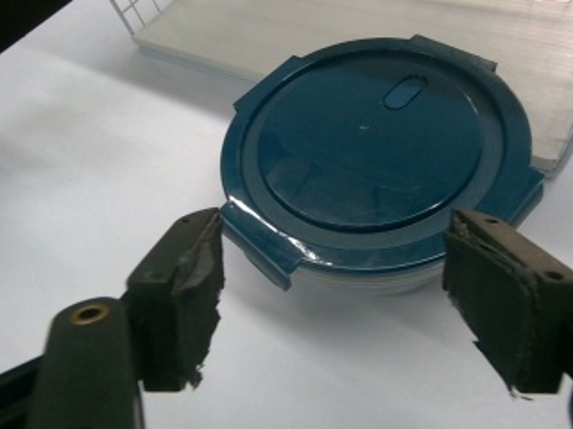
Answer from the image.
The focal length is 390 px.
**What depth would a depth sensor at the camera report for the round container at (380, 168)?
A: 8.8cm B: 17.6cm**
B

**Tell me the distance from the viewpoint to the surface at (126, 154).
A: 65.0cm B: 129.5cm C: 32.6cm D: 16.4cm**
C

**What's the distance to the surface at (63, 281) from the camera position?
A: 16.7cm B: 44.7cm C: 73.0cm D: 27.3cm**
D

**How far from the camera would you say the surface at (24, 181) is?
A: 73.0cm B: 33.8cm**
B

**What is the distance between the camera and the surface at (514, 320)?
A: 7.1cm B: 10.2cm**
A

